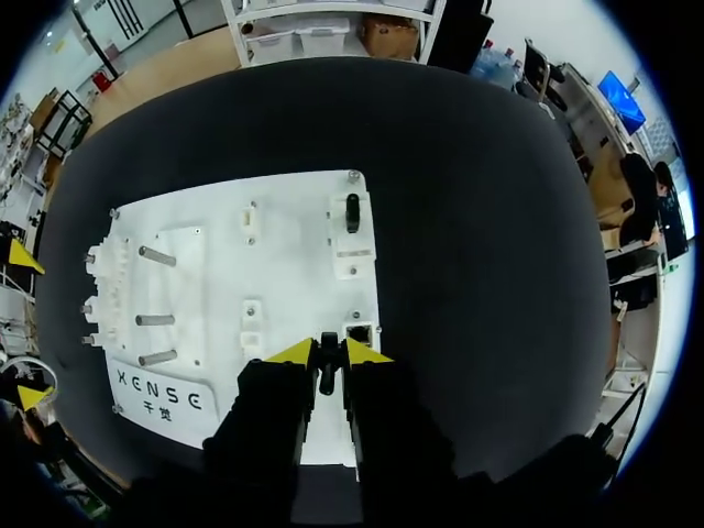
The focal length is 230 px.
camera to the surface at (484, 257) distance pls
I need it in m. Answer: Close to 0.184 m.
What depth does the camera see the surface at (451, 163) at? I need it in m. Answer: Estimated at 0.206 m.
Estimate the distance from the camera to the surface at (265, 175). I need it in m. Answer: It's 0.196 m away.
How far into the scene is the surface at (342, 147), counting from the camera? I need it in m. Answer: The depth is 0.205 m.
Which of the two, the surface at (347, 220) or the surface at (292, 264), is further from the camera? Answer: That would be the surface at (292, 264).
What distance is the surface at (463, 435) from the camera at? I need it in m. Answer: Its depth is about 0.146 m.
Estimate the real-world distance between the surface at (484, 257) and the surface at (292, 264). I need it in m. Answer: Looks like 0.169 m.
